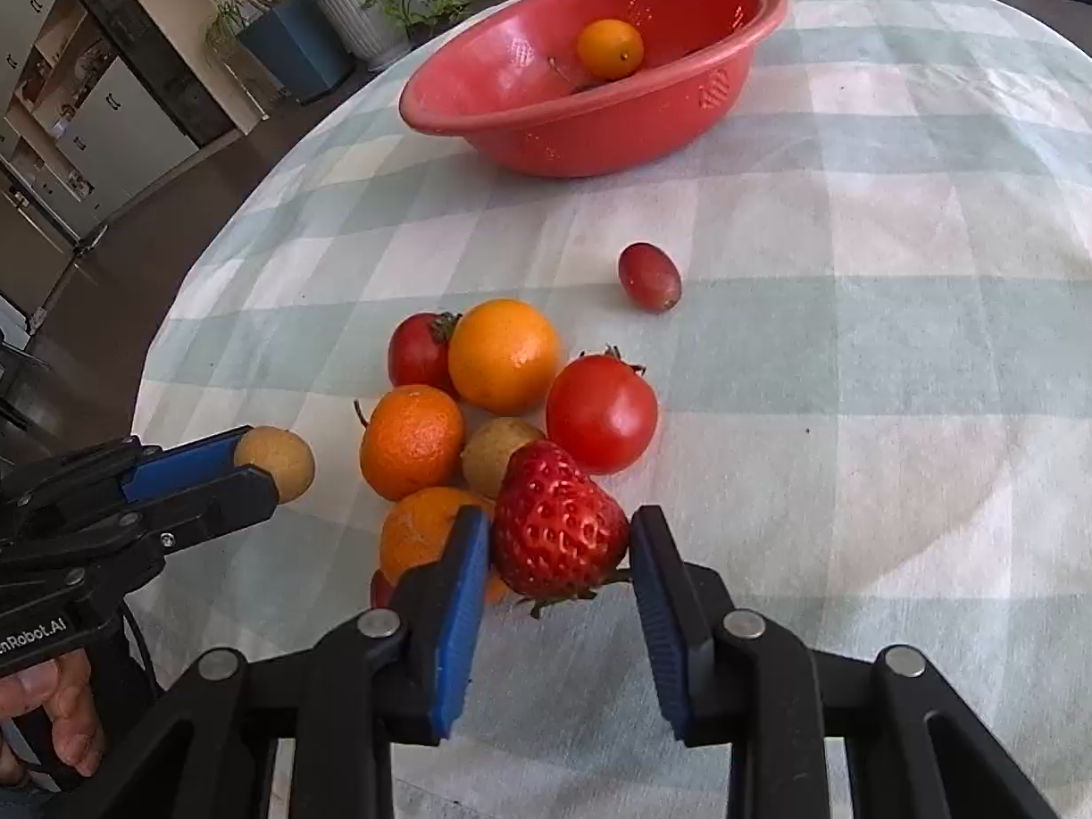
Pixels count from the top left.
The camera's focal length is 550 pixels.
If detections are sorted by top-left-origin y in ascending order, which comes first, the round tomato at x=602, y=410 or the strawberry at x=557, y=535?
the round tomato
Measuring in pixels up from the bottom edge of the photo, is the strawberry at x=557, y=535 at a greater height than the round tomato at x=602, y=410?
no
